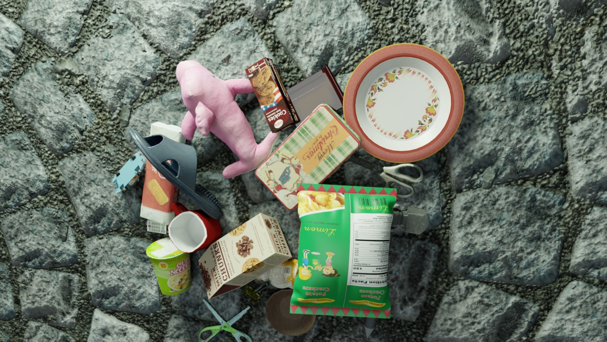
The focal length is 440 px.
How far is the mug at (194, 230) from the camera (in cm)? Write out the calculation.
Edge pixels: (168, 228), (221, 228)
Physical span: about 11.7 cm
Span in pixels = 221 - 168 = 53 px
Distance from the camera = focal length * physical span / span in pixels = 440 * 11.7 / 53 = 97.1 cm
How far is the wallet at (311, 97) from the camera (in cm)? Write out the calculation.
Edge pixels: (295, 110), (339, 86)
Physical span: about 10.2 cm
Span in pixels = sqrt((339 - 295)^2 + (110 - 86)^2) = 50 px
Distance from the camera = focal length * physical span / span in pixels = 440 * 10.2 / 50 = 89.8 cm
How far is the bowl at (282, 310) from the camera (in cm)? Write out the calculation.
Edge pixels: (271, 295), (305, 333)
Physical span: about 11.6 cm
Span in pixels = sqrt((305 - 271)^2 + (333 - 295)^2) = 51 px
Distance from the camera = focal length * physical span / span in pixels = 440 * 11.6 / 51 = 100.1 cm
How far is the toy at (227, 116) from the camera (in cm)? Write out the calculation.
Edge pixels: (186, 60), (247, 172)
Physical span: about 25.7 cm
Span in pixels = sqrt((247 - 186)^2 + (172 - 60)^2) = 128 px
Distance from the camera = focal length * physical span / span in pixels = 440 * 25.7 / 128 = 88.3 cm
